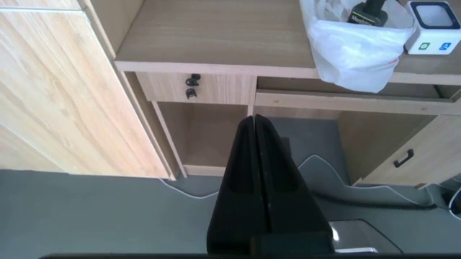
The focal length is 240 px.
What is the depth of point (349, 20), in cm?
48.8
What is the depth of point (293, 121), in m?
1.31
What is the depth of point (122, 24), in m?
0.55
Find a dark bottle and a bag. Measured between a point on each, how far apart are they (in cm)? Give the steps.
Dark bottle: pixel (367, 14), depth ≈ 45.9 cm
Bag: pixel (357, 50), depth ≈ 43.3 cm
Offset in the image plane ≈ 8.9 cm
Depth offset = 45.9 - 43.3 = 2.6 cm
Straight-line distance = sqrt(offset in the image plane^2 + depth offset^2) = sqrt(8.9^2 + 2.6^2) = 9.3 cm
